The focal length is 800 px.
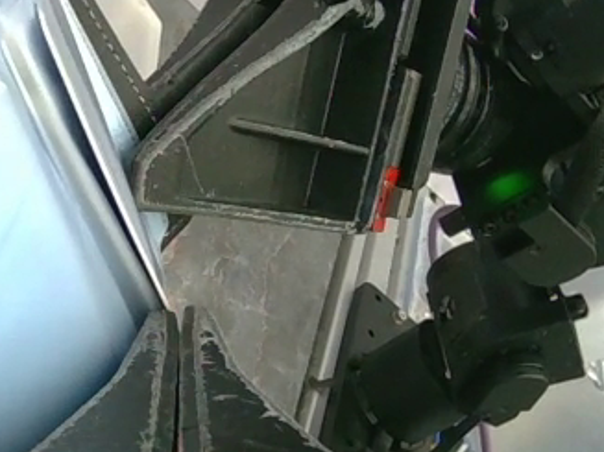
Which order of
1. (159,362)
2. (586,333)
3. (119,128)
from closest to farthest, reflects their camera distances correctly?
(159,362), (119,128), (586,333)

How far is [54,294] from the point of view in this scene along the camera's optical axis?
0.447ft

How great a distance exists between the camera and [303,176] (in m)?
0.229

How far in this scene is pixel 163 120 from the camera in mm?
185

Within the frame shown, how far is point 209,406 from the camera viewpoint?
95 mm

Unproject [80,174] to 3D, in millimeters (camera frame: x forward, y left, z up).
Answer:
(140, 40, 9)

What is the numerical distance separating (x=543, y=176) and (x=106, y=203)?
0.225m

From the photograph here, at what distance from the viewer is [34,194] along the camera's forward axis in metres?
0.132

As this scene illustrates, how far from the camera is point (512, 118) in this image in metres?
0.324

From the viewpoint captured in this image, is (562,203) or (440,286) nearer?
(562,203)

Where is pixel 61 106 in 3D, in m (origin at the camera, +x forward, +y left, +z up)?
(0.136, 0.042, 0.021)

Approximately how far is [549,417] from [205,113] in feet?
1.912

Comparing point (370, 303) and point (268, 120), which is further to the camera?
point (370, 303)

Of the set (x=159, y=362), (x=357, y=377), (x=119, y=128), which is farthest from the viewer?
(x=357, y=377)

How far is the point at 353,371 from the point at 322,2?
0.340 m

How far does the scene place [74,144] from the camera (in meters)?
0.139

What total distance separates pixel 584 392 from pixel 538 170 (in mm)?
500

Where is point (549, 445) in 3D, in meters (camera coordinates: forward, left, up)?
(0.668, -0.194, -0.176)

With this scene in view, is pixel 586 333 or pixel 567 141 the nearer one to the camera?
pixel 567 141

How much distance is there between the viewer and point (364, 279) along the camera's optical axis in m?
0.605

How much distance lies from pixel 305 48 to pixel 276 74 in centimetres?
1.3

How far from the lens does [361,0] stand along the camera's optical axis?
219 millimetres

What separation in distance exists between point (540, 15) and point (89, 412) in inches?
9.57
